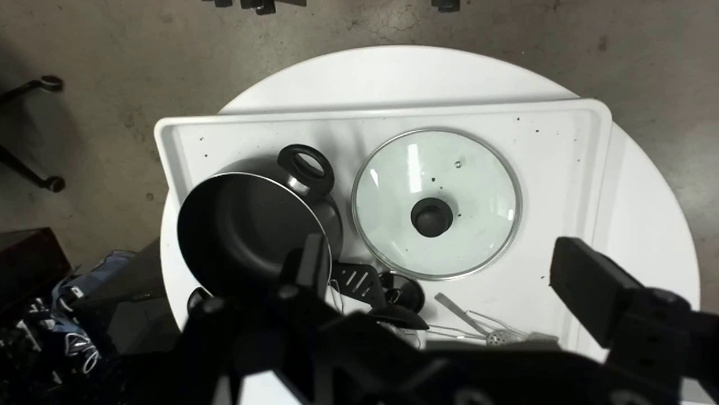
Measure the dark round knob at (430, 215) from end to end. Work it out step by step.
Real size ~ 5.7 cm
Edges: (417, 202), (445, 231)
Size in pixels = sqrt((445 - 417)**2 + (231 - 202)**2) = 40 px
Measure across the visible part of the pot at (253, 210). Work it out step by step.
Real size ~ 24.8 cm
Edges: (179, 247), (331, 197)
Size in pixels = sqrt((331 - 179)**2 + (247 - 197)**2) = 160 px
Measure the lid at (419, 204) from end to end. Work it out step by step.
Real size ~ 25.1 cm
Edges: (352, 204), (520, 204)
Size in pixels = 520 - 352 = 168 px
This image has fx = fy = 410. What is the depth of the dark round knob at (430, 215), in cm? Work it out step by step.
Depth = focal length * real size / size in pixels = 410 * 5.7 / 40 = 58.4 cm
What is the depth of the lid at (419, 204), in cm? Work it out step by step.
Depth = focal length * real size / size in pixels = 410 * 25.1 / 168 = 61.3 cm
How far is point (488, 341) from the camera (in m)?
0.69
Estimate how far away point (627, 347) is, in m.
0.09
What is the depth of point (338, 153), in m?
0.63
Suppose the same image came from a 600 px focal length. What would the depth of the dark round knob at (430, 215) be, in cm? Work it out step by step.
Depth = focal length * real size / size in pixels = 600 * 5.7 / 40 = 85.5 cm
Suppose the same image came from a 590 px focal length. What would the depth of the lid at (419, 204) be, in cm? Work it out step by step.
Depth = focal length * real size / size in pixels = 590 * 25.1 / 168 = 88.1 cm
